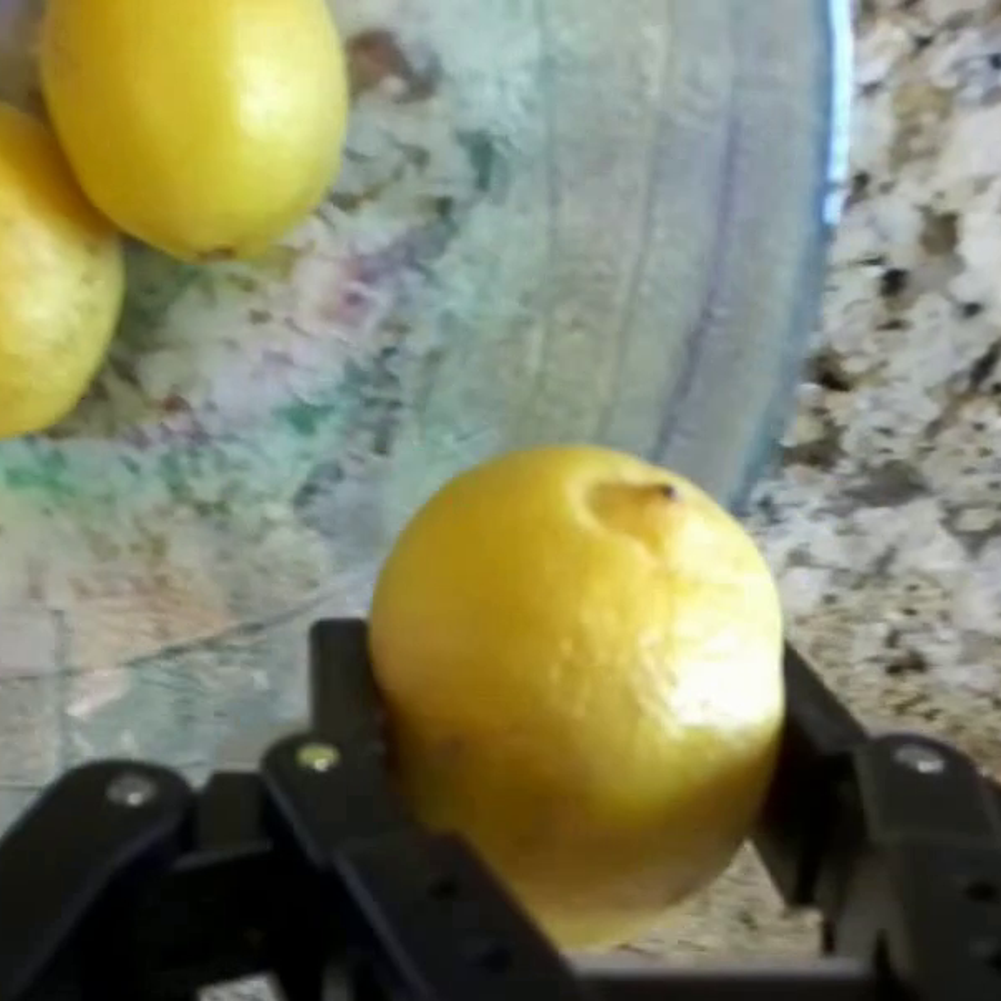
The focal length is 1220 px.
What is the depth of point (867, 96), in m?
0.264
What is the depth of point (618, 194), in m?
0.221
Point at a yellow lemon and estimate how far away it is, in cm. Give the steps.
Location: (577, 647)
Endpoints: (416, 514), (751, 833)
Size in the image = sqrt((751 - 416)^2 + (833 - 514)^2) = 463 px
Physical size: about 5.3 cm
Depth = focal length * physical size / size in the image = 1220 * 5.3 / 463 = 14.0 cm
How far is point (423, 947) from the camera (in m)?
0.089
